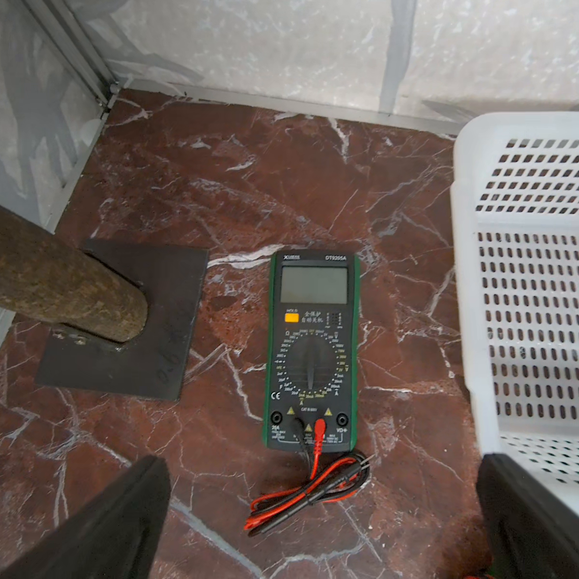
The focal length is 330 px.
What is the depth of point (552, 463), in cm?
22.1
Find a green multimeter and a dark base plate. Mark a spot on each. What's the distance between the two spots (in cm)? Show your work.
Green multimeter: pixel (312, 278), depth ~ 31.0 cm
Dark base plate: pixel (139, 368), depth ~ 31.0 cm
Offset across the image ~ 18.4 cm
Depth offset = 31.0 - 31.0 = 0.0 cm
Distance = sqrt(offset across the image**2 + depth offset**2) = sqrt(18.4**2 + 0.0**2) = 18.4 cm
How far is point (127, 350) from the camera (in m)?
0.315
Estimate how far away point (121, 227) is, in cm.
35.9
